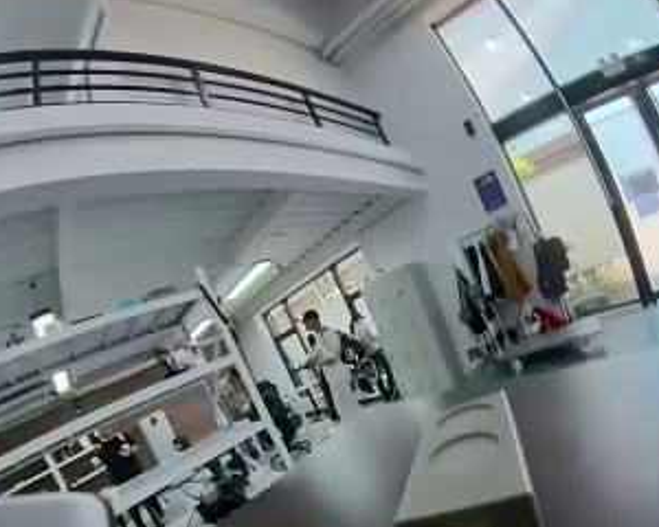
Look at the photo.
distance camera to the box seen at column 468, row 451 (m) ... 0.282
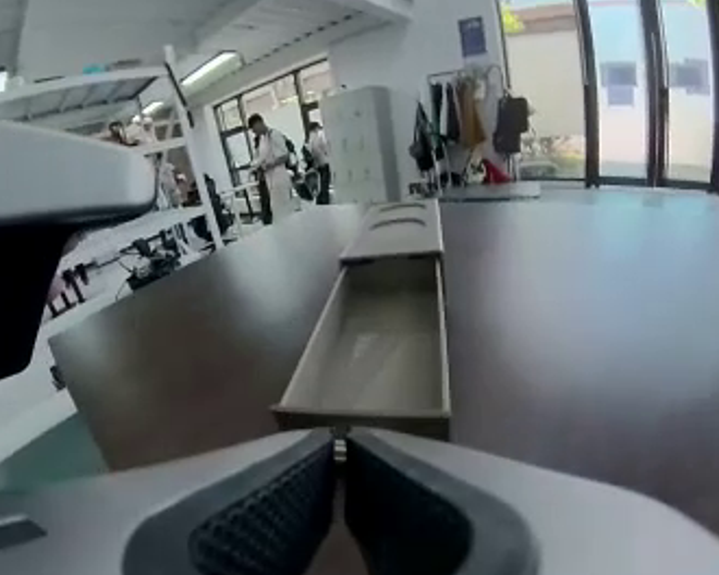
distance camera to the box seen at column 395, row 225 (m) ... 0.469
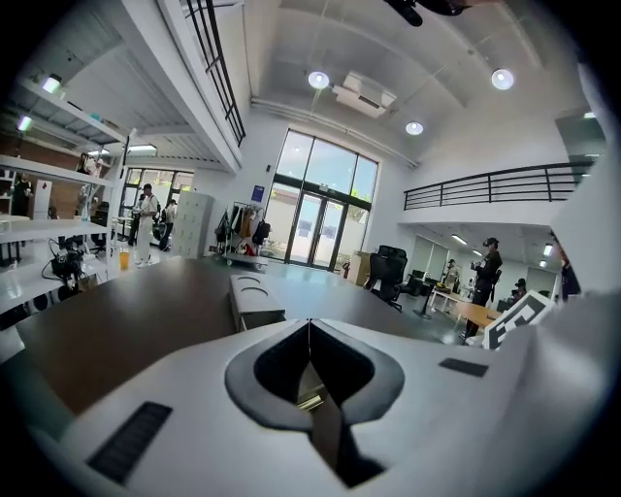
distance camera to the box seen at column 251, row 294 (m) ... 0.395
